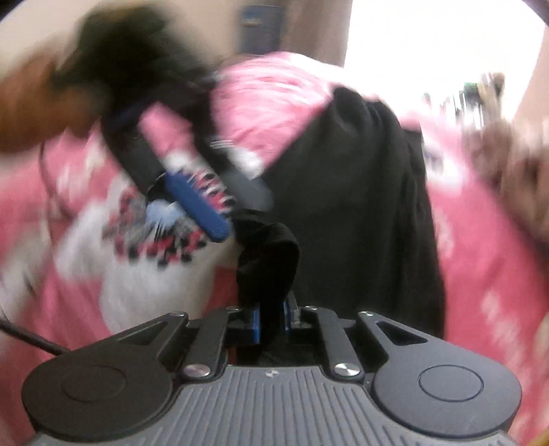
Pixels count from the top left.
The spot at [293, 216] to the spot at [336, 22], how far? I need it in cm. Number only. 178.9
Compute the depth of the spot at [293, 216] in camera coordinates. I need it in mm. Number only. 255
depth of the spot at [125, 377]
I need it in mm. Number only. 47
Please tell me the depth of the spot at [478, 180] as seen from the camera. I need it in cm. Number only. 41.7
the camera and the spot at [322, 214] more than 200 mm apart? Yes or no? Yes
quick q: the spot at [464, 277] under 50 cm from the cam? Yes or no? Yes
